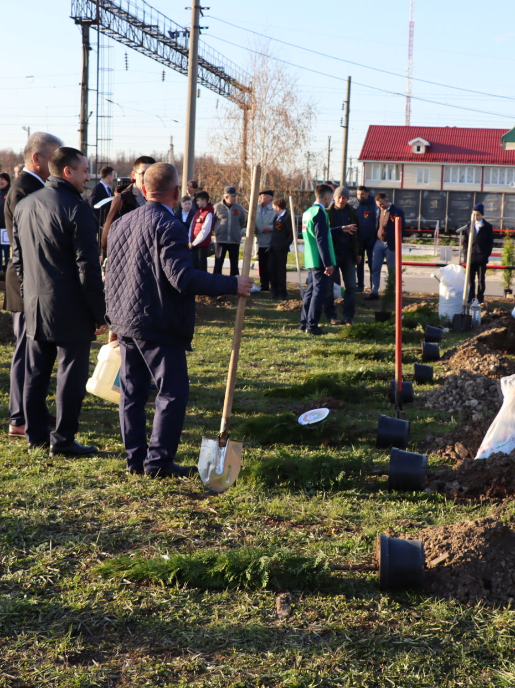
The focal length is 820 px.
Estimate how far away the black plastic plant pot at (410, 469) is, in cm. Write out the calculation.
Edge pixels: (404, 450), (404, 490)
Actual size ~ 26.0 cm
Size in pixels = 490 - 450 = 40 px
Distance = focal length * actual size / size in pixels = 820 * 26.0 / 40 = 533.0 cm
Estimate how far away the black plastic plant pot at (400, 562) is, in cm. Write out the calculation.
Edge pixels: (383, 534), (383, 590)
Actual size ~ 25.8 cm
Size in pixels = 590 - 534 = 56 px
Distance = focal length * actual size / size in pixels = 820 * 25.8 / 56 = 377.8 cm
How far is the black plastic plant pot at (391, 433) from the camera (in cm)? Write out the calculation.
Edge pixels: (383, 414), (383, 447)
Actual size ~ 25.3 cm
Size in pixels = 447 - 414 = 33 px
Distance = focal length * actual size / size in pixels = 820 * 25.3 / 33 = 628.7 cm
